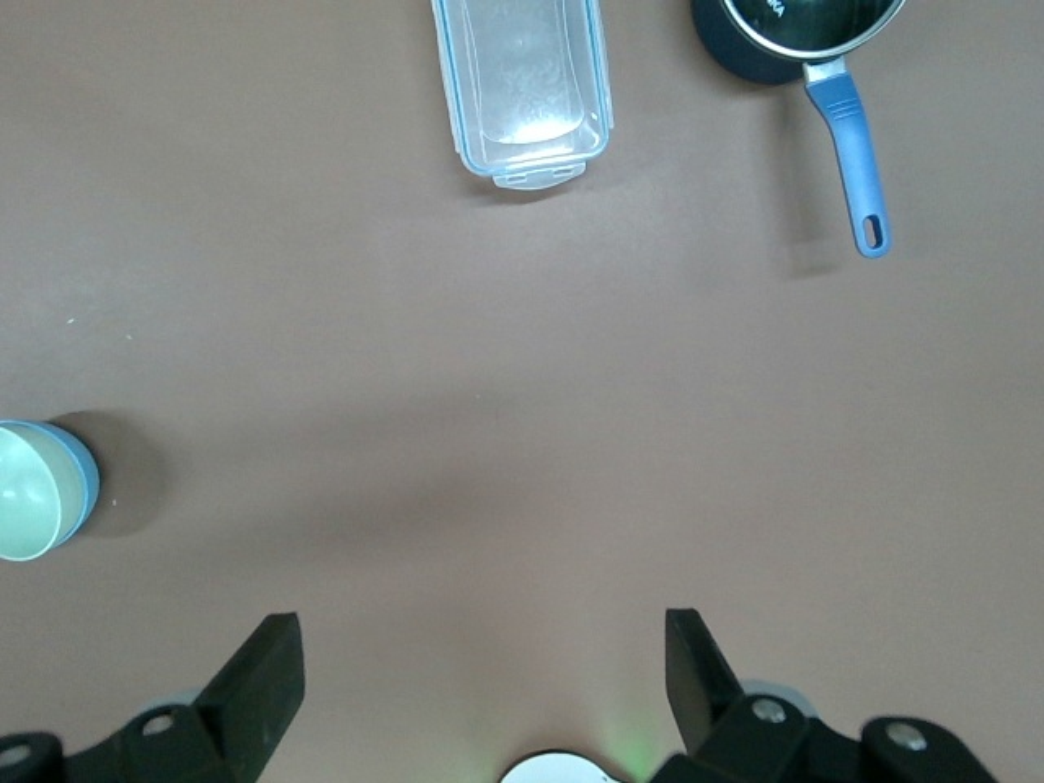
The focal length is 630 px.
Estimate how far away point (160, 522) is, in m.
0.669
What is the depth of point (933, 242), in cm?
63.4
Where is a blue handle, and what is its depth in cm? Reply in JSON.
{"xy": [836, 97], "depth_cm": 53.7}
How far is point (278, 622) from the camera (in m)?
0.144
